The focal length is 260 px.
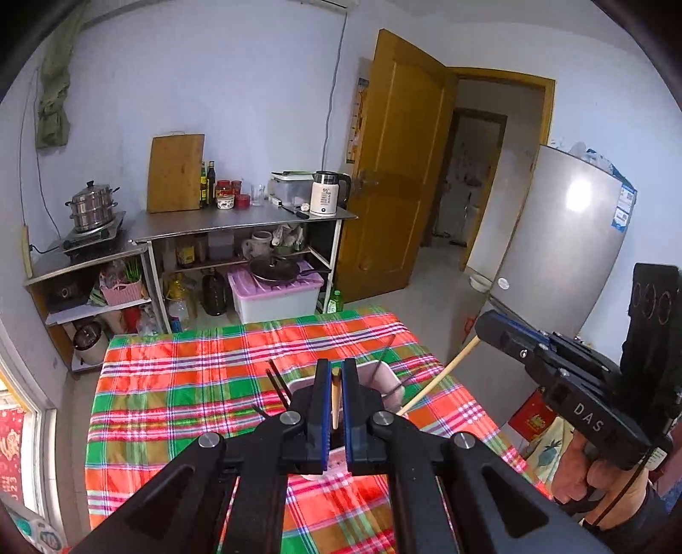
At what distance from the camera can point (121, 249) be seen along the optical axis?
823 mm

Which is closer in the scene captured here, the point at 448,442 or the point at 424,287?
the point at 448,442

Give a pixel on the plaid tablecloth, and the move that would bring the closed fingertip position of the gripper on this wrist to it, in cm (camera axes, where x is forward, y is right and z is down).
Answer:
(192, 384), offset (28.9, -27.3, 12.7)

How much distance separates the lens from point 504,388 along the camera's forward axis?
42.92 inches

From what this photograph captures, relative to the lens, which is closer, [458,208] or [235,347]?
[235,347]

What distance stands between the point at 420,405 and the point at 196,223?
116.7 cm

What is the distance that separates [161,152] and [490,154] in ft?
11.47

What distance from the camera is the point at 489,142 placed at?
8.162 feet

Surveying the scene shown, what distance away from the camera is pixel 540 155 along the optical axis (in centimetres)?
73.0

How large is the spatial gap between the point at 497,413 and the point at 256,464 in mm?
1510

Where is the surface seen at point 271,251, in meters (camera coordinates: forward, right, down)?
(1.588, -0.414, -0.291)

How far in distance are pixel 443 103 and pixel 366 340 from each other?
6.127ft

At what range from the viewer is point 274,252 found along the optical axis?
5.315 ft

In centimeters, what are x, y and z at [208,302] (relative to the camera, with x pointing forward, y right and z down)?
(158.8, -85.9, 2.7)

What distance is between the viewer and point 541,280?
869 mm

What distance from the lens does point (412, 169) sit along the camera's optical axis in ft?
5.36

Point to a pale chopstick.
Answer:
[336, 401]

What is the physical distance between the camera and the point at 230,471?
0.201 feet

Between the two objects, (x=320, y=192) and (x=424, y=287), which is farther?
(x=424, y=287)
